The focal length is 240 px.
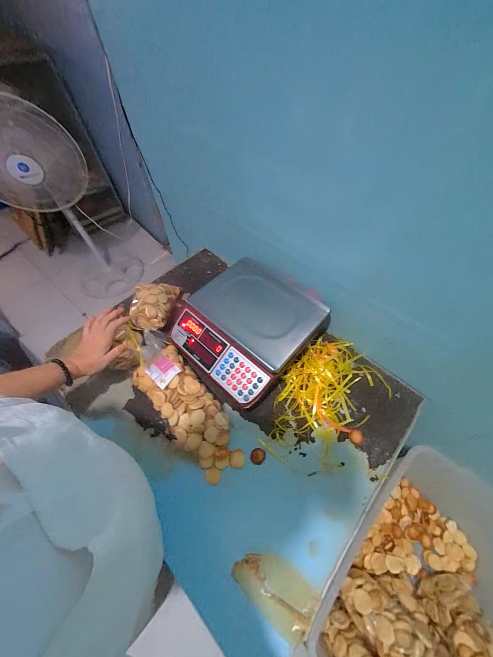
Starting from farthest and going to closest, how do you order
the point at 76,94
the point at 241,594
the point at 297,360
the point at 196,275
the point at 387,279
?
the point at 76,94 > the point at 196,275 > the point at 297,360 > the point at 387,279 > the point at 241,594

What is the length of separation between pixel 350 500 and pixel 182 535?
32.4cm

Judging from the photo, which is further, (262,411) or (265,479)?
(262,411)

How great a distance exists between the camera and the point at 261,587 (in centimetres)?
40.0

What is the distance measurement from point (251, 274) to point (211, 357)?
10.20 inches

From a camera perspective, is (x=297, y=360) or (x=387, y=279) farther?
(x=297, y=360)

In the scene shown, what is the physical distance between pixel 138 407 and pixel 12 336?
1.786 metres

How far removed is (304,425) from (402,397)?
0.838 ft

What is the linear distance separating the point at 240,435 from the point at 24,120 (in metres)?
1.669

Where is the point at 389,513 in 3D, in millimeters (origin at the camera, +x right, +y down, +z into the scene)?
(370, 476, 616)

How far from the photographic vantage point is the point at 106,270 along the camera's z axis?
1993 mm

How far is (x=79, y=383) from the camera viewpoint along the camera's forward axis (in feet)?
1.945

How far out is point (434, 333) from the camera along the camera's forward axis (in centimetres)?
54.7

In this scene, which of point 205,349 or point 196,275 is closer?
point 205,349

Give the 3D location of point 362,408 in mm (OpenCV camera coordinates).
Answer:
(274, 189, 564)

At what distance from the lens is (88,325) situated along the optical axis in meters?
0.552

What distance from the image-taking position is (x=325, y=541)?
0.423 m

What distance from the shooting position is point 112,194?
2.242 metres

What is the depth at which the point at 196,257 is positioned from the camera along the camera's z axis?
2.837ft

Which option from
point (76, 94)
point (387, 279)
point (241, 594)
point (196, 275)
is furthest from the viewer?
point (76, 94)

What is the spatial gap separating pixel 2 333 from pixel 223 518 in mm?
1985

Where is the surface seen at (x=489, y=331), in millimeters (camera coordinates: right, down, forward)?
(492, 6, 484)

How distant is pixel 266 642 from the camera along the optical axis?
0.366m
